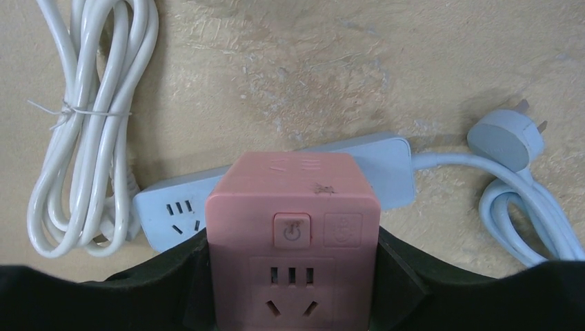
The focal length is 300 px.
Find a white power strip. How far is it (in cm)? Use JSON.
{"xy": [169, 203], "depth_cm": 18.7}
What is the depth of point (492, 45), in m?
0.177
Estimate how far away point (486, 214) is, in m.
0.196
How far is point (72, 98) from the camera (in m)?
0.169
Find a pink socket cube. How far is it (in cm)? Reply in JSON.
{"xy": [293, 203], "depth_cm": 9.5}
